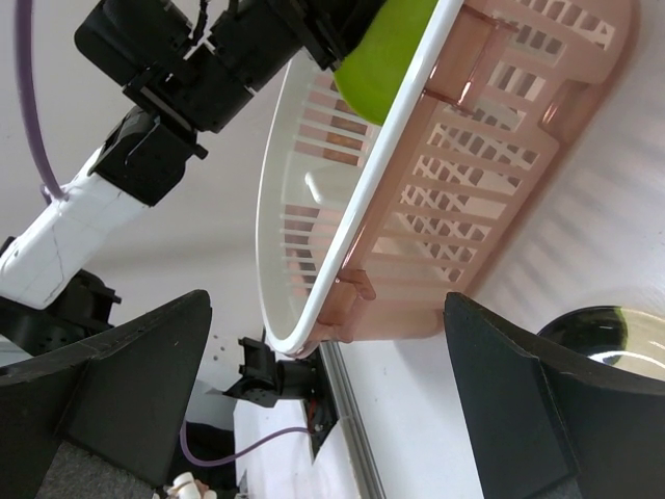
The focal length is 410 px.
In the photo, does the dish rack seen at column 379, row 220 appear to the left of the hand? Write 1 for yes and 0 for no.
0
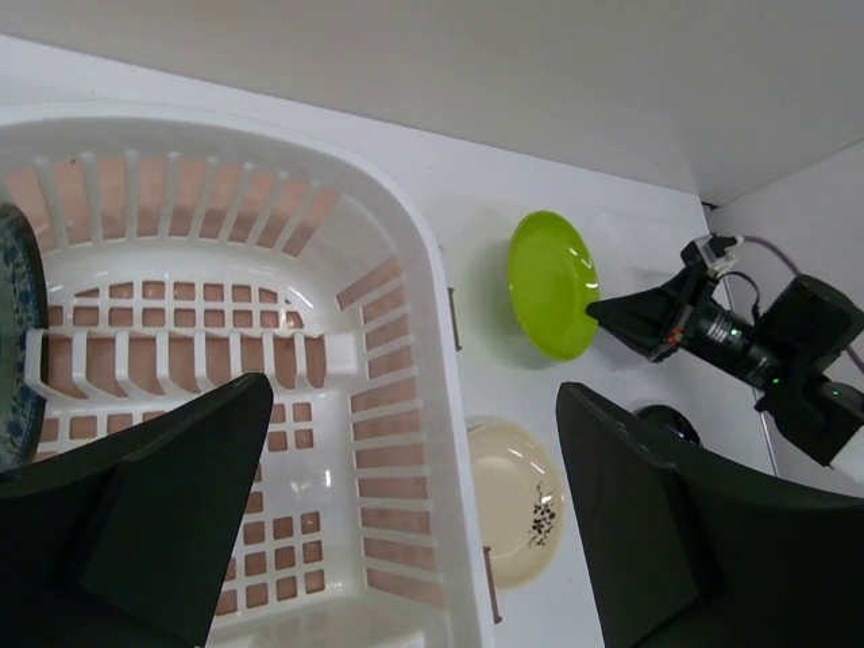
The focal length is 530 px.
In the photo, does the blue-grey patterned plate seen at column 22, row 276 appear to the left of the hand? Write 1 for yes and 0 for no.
1
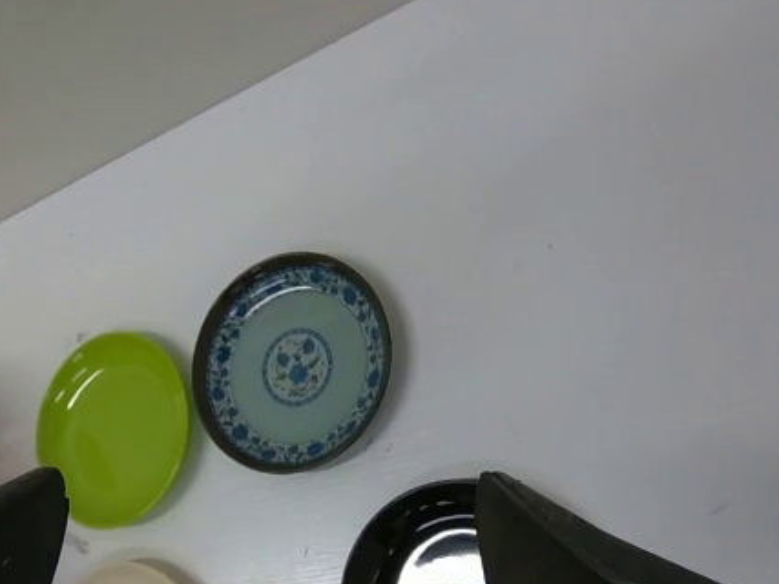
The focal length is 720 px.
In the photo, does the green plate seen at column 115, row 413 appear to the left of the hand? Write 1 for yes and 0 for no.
1
